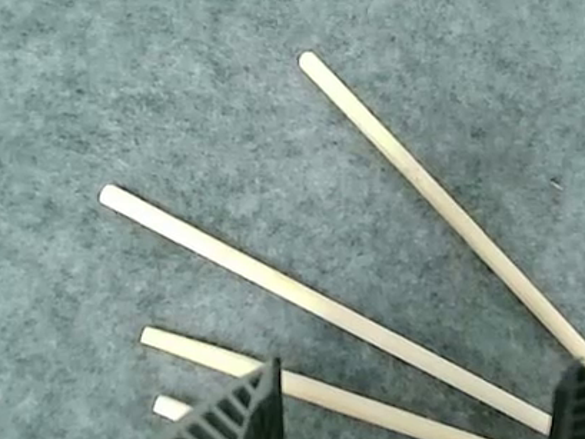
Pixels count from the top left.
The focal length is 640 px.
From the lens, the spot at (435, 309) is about 17cm away.
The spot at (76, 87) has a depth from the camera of 18cm.
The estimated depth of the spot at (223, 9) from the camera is 19cm.
